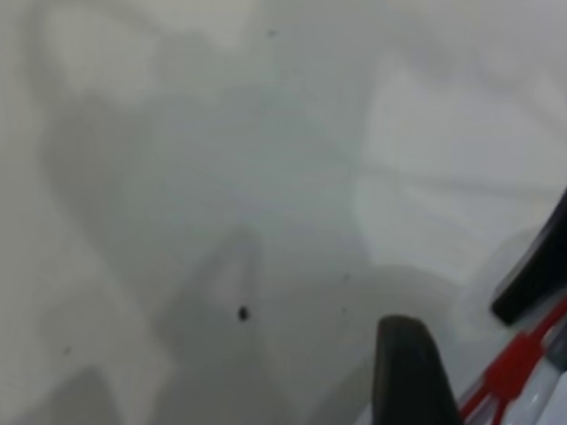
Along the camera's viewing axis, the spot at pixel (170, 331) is 22.4 cm out.
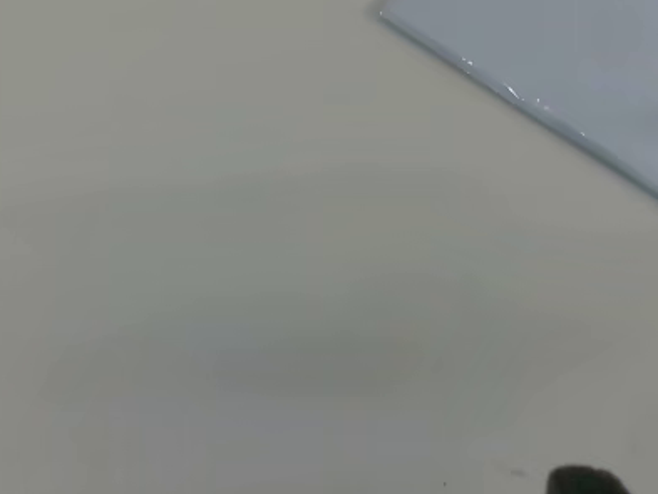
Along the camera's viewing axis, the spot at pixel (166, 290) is 51.8 cm out.
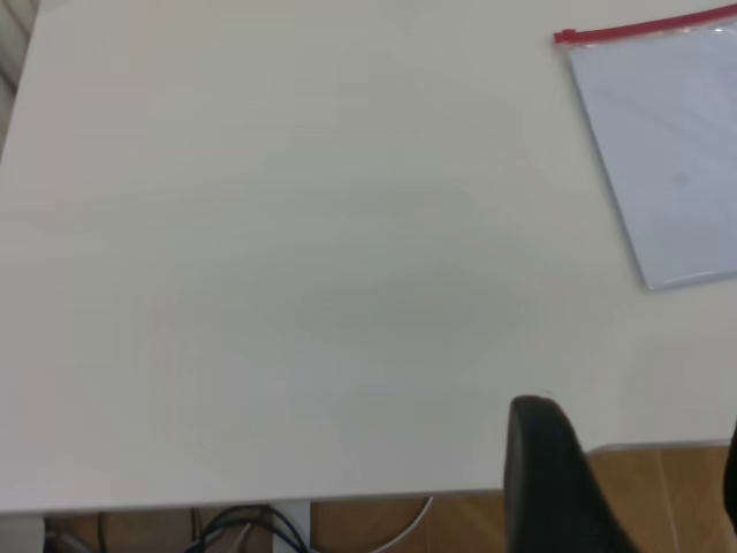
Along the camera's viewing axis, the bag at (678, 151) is 54.1 cm out.
